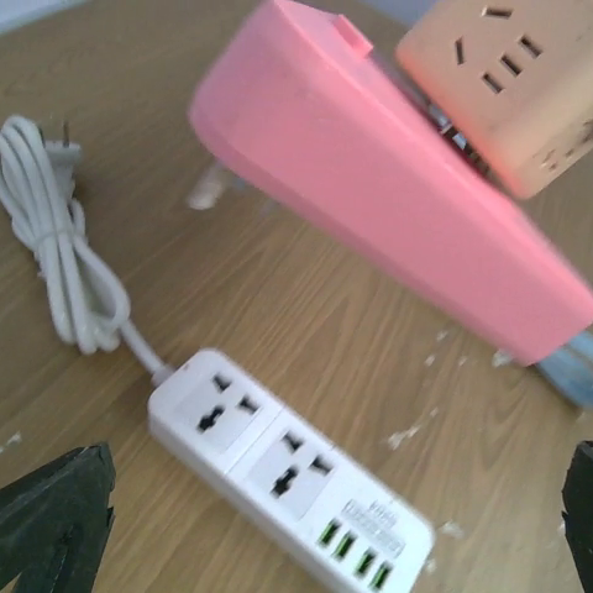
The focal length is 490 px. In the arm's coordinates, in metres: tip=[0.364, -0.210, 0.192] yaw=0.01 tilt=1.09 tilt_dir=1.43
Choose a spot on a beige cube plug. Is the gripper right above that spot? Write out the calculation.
Beige cube plug: at (524, 74)
Going straight down, the gripper lands at: (239, 579)
Gap right in the image ≈ 0.044 m
Gap up in the image ≈ 0.099 m
Image right, in the arm's axes = (cos(yaw), sin(yaw)) = (cos(0.01), sin(0.01)) = (1.000, 0.010)
Image up, in the arm's axes = (-sin(yaw), cos(yaw)) = (-0.010, 1.000)
Move = gap right × image right + gap up × image up = 0.044 × (1.000, 0.010) + 0.099 × (-0.010, 1.000) = (0.043, 0.099) m
New position = tip + move = (0.364, -0.210) + (0.043, 0.099) = (0.407, -0.111) m
Distance to move = √(0.043² + 0.099²) = 0.108 m
Lined up (within 0.02 m)? 0.108 ≥ 0.02, so no
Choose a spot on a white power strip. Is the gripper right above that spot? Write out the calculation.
White power strip: at (356, 536)
Going straight down, the gripper lands at: (239, 579)
Gap right in the image ≈ 0.052 m
Gap up in the image ≈ 0.015 m
Image right, in the arm's axes = (cos(yaw), sin(yaw)) = (cos(0.01), sin(0.01)) = (1.000, 0.010)
Image up, in the arm's axes = (-sin(yaw), cos(yaw)) = (-0.010, 1.000)
Move = gap right × image right + gap up × image up = 0.052 × (1.000, 0.010) + 0.015 × (-0.010, 1.000) = (0.052, 0.016) m
New position = tip + move = (0.364, -0.210) + (0.052, 0.016) = (0.416, -0.194) m
Distance to move = √(0.052² + 0.016²) = 0.054 m
Lined up (within 0.02 m)? 0.054 ≥ 0.02, so no
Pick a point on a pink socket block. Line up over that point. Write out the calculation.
Pink socket block: at (297, 110)
Going straight down, the gripper lands at: (239, 579)
Gap right in the image ≈ -0.017 m, ignoring height (the point only appears right of the landing spot because of the viewpoint)
Gap up in the image ≈ 0.057 m
Image right, in the arm's axes = (cos(yaw), sin(yaw)) = (cos(0.01), sin(0.01)) = (1.000, 0.010)
Image up, in the arm's axes = (-sin(yaw), cos(yaw)) = (-0.010, 1.000)
Move = gap right × image right + gap up × image up = -0.017 × (1.000, 0.010) + 0.057 × (-0.010, 1.000) = (-0.018, 0.057) m
New position = tip + move = (0.364, -0.210) + (-0.018, 0.057) = (0.346, -0.153) m
Distance to move = √((-0.018)² + 0.057²) = 0.060 m
Lined up to begin with (within 0.02 m)? 0.060 ≥ 0.02, so no
